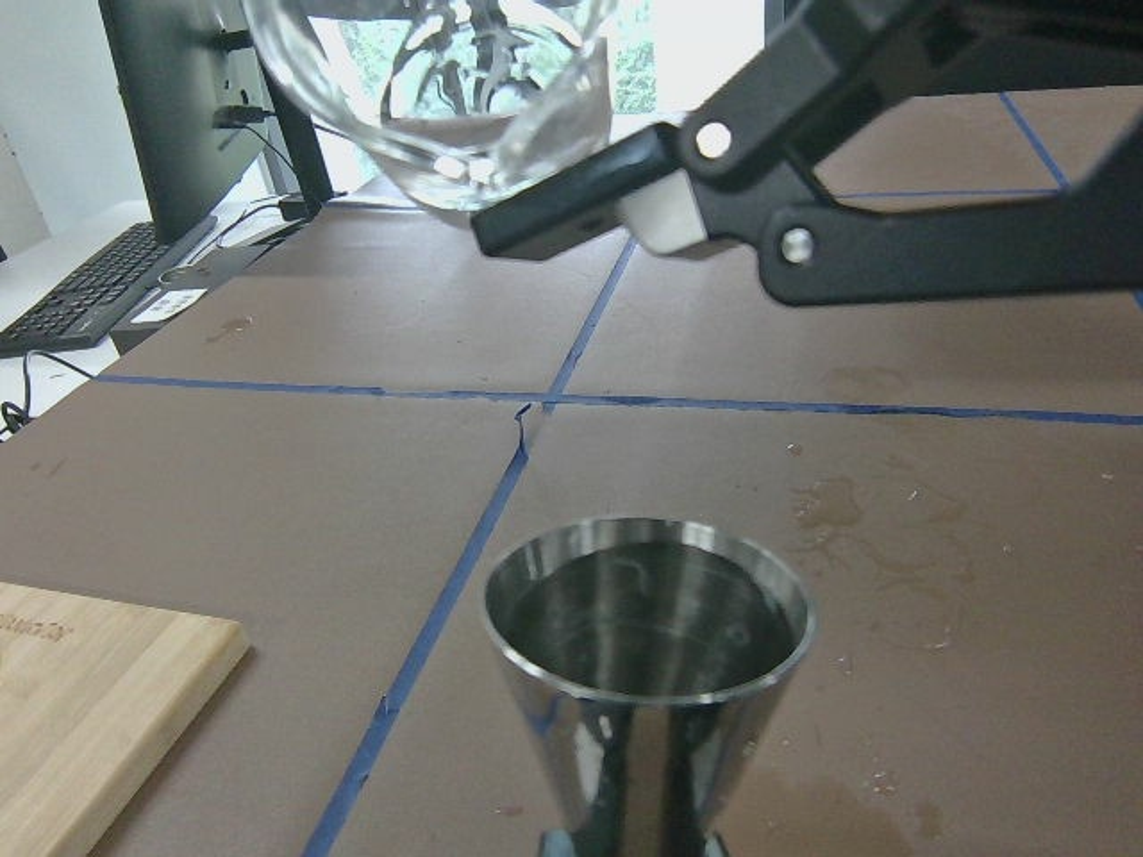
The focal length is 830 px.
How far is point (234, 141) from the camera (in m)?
1.025
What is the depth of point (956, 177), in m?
0.850
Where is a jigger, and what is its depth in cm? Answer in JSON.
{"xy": [652, 638], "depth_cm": 14.0}
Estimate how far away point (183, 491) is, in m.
0.531
